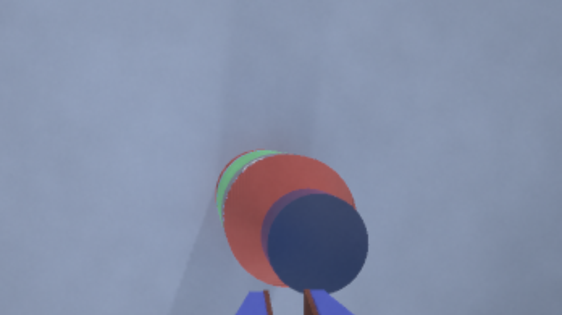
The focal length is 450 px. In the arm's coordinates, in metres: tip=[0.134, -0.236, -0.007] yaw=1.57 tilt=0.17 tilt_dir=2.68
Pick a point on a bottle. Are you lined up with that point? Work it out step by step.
Bottle: pixel (294, 225)
Going straight down, the gripper lands at: (257, 258)
Gap right in the image ≈ 0.008 m
Gap up in the image ≈ 0.016 m
Image right, in the arm's axes = (cos(yaw), sin(yaw)) = (cos(1.57), sin(1.57)) = (0.001, 1.000)
Image up, in the arm's axes = (-sin(yaw), cos(yaw)) = (-1.000, 0.001)
Move = gap right * image right + gap up * image up = 0.008 * (0.001, 1.000) + 0.016 * (-1.000, 0.001) = (-0.016, 0.008) m
New position = tip + move = (0.134, -0.236) + (-0.016, 0.008) = (0.118, -0.228) m
Distance to move = sqrt((-0.016)^2 + 0.008^2) = 0.018 m
Lined up (within 0.02 m)? 0.018 < 0.02, so yes
